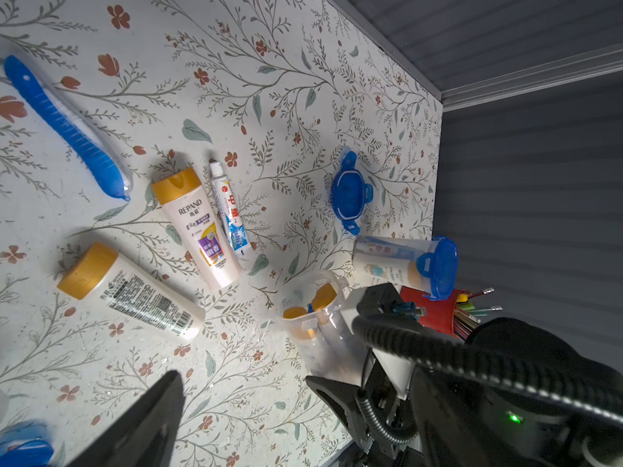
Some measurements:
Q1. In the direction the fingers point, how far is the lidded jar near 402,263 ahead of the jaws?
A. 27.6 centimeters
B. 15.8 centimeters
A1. A.

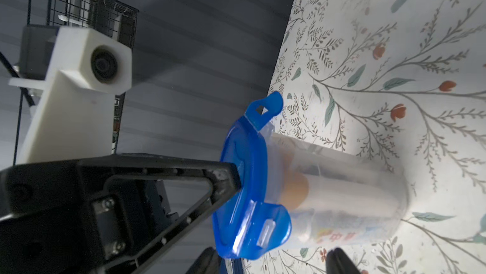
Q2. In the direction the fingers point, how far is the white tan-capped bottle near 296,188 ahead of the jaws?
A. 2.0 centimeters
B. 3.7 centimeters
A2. B.

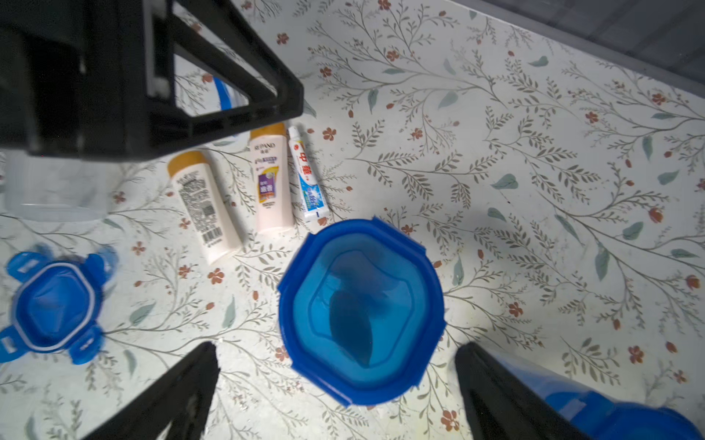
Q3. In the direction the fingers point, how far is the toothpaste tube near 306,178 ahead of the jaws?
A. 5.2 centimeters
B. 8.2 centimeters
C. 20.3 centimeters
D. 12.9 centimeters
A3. C.

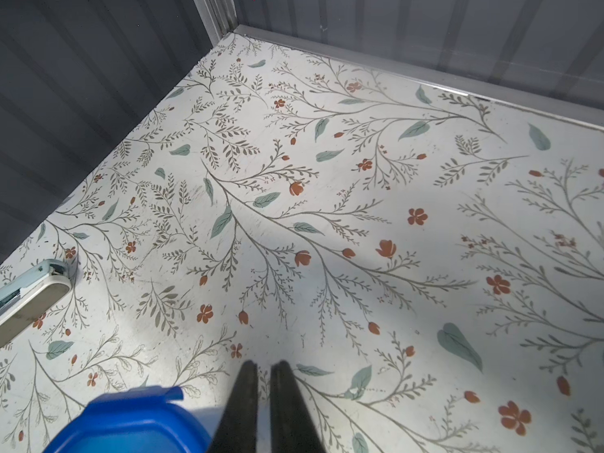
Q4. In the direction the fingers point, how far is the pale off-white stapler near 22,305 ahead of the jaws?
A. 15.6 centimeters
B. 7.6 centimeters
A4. A.

